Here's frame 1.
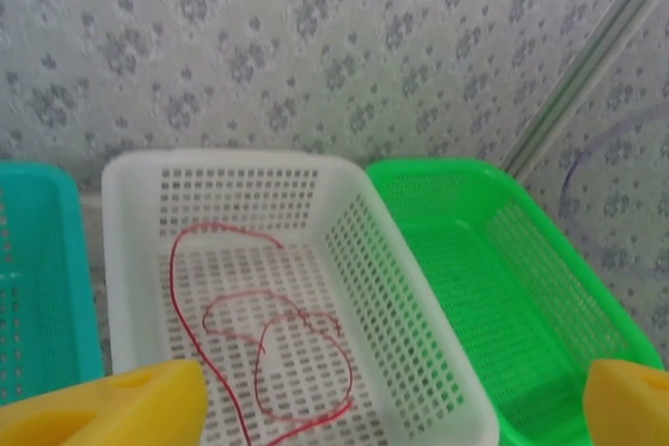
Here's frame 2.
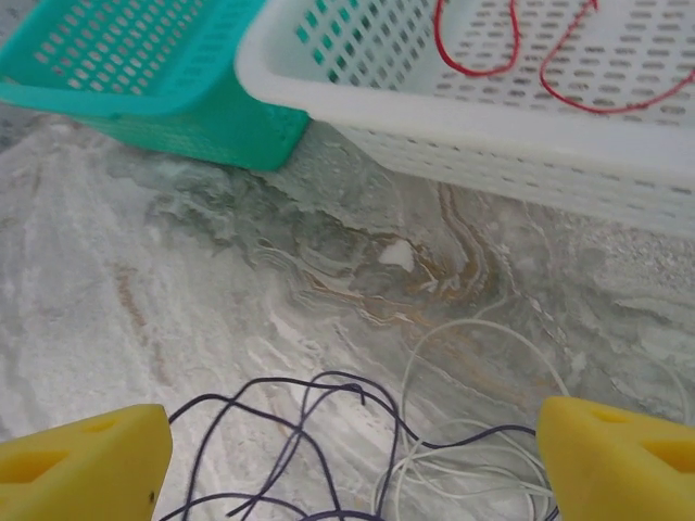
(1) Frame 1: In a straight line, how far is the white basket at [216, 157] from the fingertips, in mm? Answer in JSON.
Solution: {"result_mm": 420}
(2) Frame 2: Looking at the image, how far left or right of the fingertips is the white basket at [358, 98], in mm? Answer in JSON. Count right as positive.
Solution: {"right_mm": 3}
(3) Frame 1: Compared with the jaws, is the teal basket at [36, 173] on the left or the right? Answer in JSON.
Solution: {"result": "left"}
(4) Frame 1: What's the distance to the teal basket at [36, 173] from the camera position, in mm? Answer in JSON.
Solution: {"result_mm": 372}
